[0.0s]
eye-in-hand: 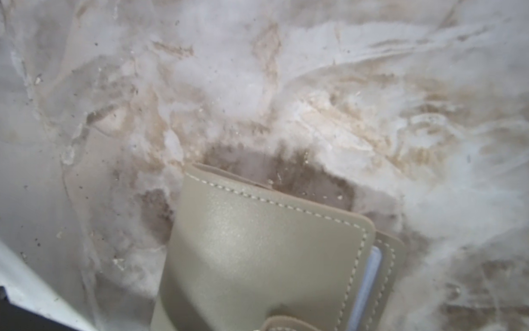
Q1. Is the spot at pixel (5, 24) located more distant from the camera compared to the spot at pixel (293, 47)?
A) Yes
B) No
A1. A

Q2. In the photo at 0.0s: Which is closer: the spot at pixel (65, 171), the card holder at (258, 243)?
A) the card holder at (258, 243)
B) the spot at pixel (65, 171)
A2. A

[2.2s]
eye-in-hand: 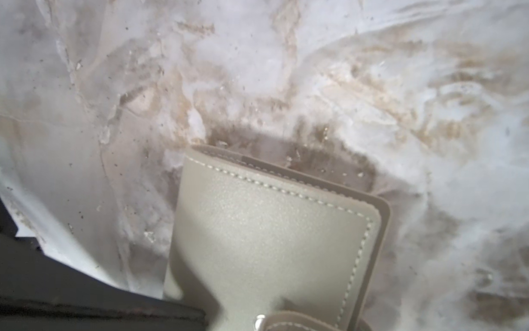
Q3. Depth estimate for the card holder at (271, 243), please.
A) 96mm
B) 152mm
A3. A

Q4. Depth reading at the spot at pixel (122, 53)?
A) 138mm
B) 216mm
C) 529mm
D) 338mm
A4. A

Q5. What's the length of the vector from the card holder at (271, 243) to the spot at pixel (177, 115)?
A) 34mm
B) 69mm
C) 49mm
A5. B

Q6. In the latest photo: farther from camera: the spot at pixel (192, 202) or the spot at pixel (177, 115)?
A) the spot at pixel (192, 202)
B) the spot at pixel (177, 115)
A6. B

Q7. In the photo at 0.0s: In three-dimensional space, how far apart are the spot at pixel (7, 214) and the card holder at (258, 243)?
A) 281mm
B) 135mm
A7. B

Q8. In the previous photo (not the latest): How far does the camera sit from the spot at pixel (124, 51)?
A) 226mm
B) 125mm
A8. B

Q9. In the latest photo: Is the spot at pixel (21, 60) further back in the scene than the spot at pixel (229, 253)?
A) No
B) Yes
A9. B

